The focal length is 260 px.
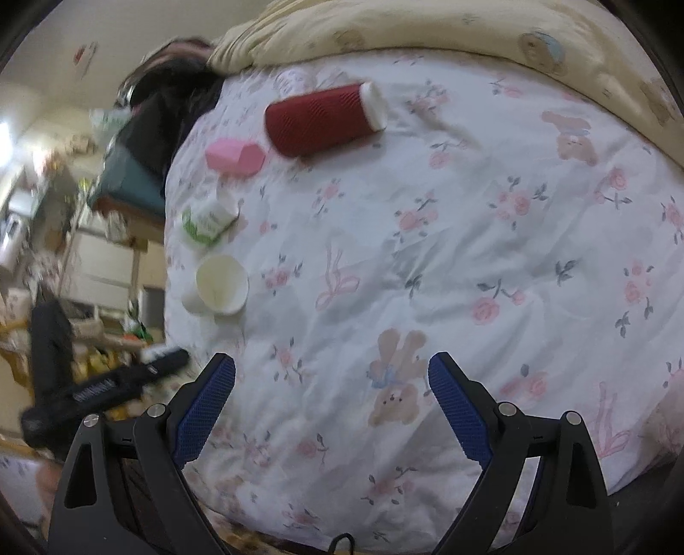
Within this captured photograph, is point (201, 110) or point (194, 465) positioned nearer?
point (194, 465)

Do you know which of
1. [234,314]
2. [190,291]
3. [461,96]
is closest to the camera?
[461,96]

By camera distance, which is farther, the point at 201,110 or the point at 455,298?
the point at 201,110

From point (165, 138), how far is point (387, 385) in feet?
2.890

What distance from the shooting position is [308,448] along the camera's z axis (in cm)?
21.6

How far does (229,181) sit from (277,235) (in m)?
0.193

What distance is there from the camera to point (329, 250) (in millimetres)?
260

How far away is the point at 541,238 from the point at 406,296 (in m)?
0.123

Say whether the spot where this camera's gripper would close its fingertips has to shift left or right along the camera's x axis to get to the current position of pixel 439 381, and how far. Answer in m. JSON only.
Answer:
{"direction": "right", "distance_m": 0.046}

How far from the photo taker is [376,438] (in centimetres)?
18.3

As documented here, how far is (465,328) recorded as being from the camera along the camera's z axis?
17.7cm

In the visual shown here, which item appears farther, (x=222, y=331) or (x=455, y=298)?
(x=222, y=331)

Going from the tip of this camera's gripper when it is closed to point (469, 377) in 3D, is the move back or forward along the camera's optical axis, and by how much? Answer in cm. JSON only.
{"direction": "forward", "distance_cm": 3.4}

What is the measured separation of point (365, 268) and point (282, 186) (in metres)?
0.178

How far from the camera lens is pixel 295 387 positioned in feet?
0.806

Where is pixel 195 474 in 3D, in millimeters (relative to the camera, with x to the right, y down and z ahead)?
(-211, 299, 288)

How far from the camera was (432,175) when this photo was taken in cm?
21.7

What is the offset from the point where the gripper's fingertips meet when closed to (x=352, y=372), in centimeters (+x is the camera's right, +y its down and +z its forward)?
(1.7, 4.0, 8.8)

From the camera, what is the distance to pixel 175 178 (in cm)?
53.1

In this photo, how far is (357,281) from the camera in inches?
9.23

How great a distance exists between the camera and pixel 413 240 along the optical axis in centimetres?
21.6

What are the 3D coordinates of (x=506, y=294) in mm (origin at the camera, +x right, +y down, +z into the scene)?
(131, 8, 164)

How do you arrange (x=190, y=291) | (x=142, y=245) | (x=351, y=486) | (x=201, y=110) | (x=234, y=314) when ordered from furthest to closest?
(x=142, y=245), (x=201, y=110), (x=234, y=314), (x=190, y=291), (x=351, y=486)

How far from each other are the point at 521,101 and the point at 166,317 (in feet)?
1.912

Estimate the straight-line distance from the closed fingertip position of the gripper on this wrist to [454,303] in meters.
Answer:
0.112

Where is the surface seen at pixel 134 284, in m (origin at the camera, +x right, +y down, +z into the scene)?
(-2.009, 0.005, 2.149)

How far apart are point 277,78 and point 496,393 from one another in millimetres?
493
